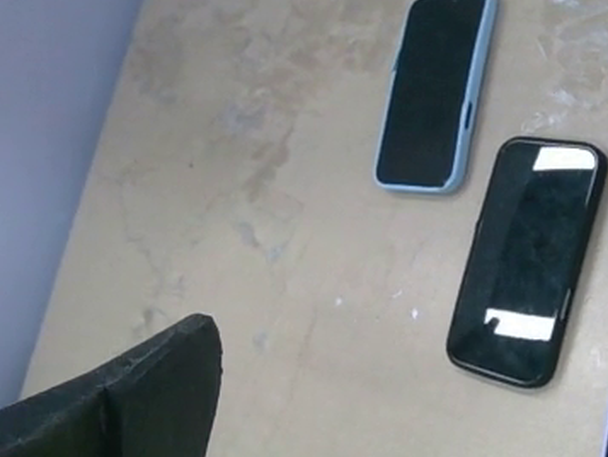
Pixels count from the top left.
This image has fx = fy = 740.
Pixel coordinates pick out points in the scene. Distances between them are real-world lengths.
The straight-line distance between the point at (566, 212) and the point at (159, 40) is 0.536 m.
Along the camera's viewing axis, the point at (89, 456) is 0.100 m out.
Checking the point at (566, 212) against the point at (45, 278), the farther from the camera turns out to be the point at (45, 278).
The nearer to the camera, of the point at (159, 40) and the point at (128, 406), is the point at (128, 406).
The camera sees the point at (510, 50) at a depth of 0.494 m.
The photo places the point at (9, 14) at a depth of 0.818 m.
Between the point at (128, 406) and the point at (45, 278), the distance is 0.804 m.
